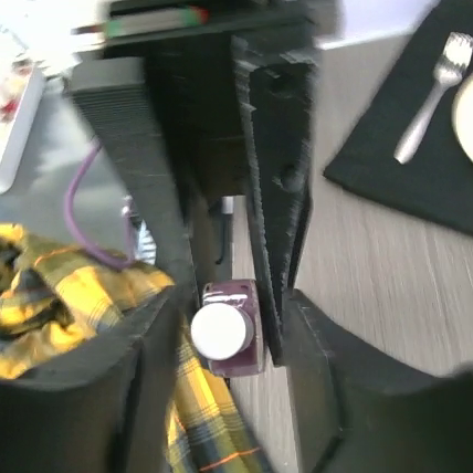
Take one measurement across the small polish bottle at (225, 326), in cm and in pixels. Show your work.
Physical span: about 3.3 cm
Opposite edges: (219, 283), (233, 376)
Apparent span = sqrt((233 - 219)^2 + (376 - 283)^2) = 94 px
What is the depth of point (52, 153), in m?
0.69
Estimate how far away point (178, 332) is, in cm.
13.3
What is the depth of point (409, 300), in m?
0.45
